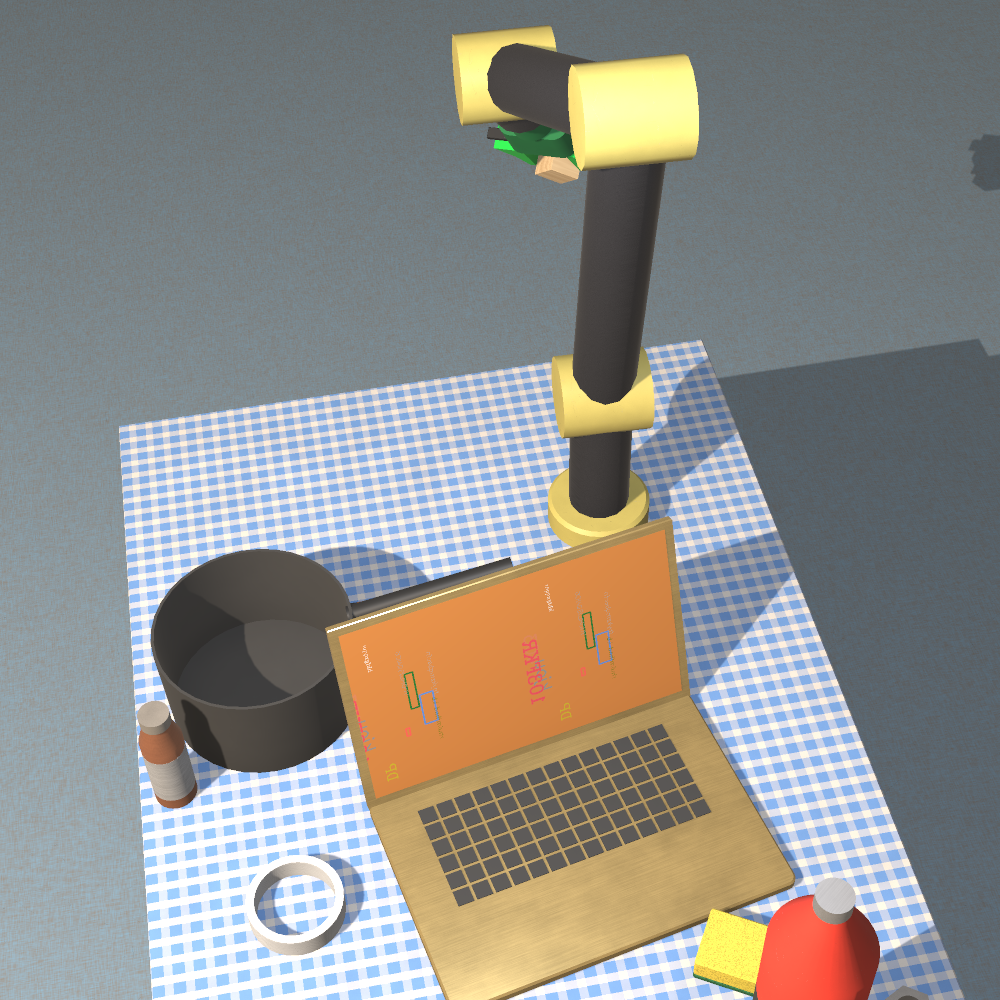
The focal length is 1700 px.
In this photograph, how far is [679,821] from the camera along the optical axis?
64.58 inches

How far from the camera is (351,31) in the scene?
3.76m

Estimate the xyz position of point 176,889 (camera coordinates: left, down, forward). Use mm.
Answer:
(308, 371, 1617)

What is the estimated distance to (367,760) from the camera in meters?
1.63

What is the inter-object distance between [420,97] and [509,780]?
223.0cm

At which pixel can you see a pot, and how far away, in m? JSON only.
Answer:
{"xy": [262, 655], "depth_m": 1.795}

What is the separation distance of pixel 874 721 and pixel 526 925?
3.562ft

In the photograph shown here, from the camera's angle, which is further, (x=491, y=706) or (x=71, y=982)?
(x=71, y=982)

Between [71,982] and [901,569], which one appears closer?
[71,982]

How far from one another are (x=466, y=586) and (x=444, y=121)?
2136 millimetres

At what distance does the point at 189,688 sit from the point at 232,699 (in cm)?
4.9

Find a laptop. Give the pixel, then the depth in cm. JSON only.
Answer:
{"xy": [548, 766], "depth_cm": 168.5}

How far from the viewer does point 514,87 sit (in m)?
1.55

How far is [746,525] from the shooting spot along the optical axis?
1.91 m

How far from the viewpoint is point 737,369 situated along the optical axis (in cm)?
302.1

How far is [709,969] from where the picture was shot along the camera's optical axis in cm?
152.4

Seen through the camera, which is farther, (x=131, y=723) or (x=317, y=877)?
(x=131, y=723)

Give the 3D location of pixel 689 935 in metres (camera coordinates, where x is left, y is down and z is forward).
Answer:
(-0.176, 0.404, 1.574)

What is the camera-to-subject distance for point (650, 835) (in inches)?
64.25
